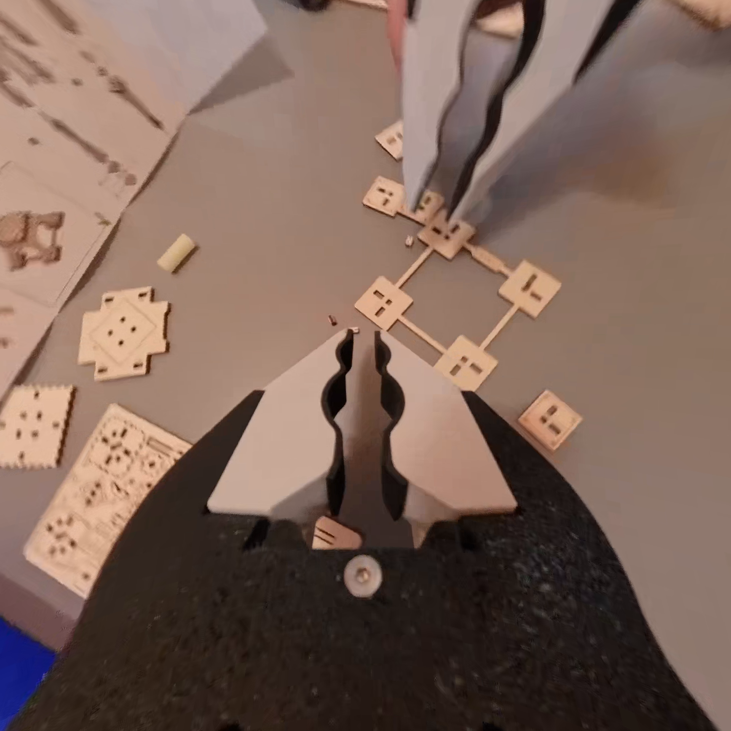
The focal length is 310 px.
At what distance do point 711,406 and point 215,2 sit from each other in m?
0.364

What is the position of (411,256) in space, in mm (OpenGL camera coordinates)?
(28, 68, -190)

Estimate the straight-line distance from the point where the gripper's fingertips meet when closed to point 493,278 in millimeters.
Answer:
89

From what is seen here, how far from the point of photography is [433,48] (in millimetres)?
114

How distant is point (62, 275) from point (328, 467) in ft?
0.788

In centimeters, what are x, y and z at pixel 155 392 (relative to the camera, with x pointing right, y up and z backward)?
(-12.7, -1.6, -18.5)

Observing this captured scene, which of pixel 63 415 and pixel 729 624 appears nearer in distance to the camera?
pixel 729 624

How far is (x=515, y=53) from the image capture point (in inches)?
8.52

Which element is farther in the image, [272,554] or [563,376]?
[563,376]

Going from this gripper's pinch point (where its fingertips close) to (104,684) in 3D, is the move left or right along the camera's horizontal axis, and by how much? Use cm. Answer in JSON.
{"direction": "left", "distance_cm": 3.4}

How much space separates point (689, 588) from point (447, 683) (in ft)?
0.585

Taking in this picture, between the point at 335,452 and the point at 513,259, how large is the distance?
0.548 feet

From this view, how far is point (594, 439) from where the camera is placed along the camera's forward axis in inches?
6.15

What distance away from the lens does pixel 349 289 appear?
18.9 centimetres

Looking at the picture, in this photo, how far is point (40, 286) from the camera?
0.636 feet

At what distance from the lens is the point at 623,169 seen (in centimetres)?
18.9

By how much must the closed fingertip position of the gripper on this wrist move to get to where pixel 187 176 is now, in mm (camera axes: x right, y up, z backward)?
(-127, 121, -67)

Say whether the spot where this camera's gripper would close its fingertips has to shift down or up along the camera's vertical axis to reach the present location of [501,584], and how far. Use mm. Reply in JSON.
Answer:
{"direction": "down", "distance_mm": 49}

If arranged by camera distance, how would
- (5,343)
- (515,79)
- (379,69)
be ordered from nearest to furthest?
(515,79) → (5,343) → (379,69)

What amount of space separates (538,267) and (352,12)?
25.4 cm

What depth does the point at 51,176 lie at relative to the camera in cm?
18.8

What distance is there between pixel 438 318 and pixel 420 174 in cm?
7.4

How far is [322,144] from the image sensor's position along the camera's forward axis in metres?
0.215

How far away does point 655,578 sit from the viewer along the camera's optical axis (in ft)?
0.462

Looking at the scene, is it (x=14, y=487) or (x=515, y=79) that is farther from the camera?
(x=14, y=487)

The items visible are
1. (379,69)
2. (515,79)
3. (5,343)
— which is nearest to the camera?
(515,79)

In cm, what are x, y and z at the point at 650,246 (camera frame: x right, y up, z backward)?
(16.3, 6.8, -17.6)
